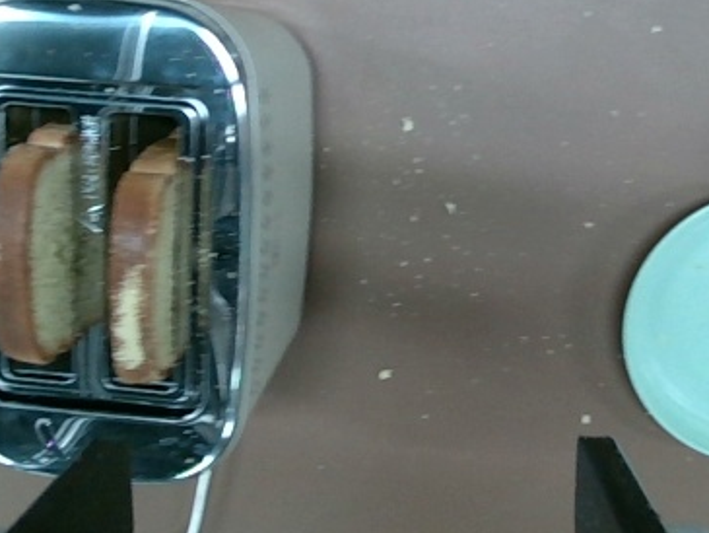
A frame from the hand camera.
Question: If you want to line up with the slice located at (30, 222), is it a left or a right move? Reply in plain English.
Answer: Left, I think.

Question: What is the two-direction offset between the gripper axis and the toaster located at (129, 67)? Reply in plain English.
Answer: Needs 11.8 centimetres left and 9.3 centimetres up to point at the toaster located at (129, 67).

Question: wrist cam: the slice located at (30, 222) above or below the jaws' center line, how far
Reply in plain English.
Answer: 2.5 centimetres up relative to the gripper axis.

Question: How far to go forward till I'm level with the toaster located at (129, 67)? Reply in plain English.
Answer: Approximately 19.3 centimetres.

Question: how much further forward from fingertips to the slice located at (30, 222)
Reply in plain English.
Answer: That'd be 15.7 centimetres.

